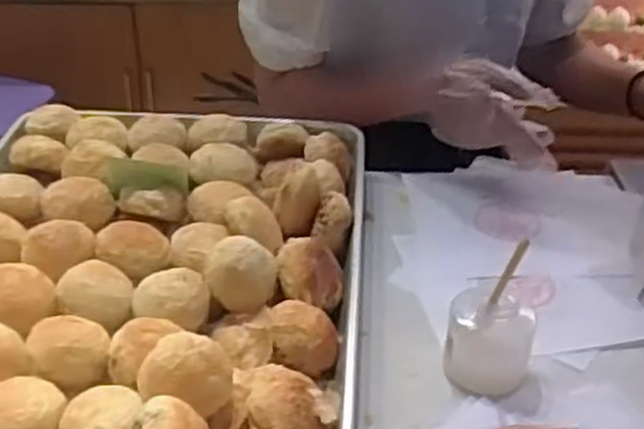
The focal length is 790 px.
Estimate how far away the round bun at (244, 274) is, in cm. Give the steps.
Opposite edges: (240, 235), (240, 313)
True span: about 6.5 cm
Span in the image = 313 - 235 = 78 px
Depth = focal length * true span / span in the image = 790 * 6.5 / 78 = 65.8 cm
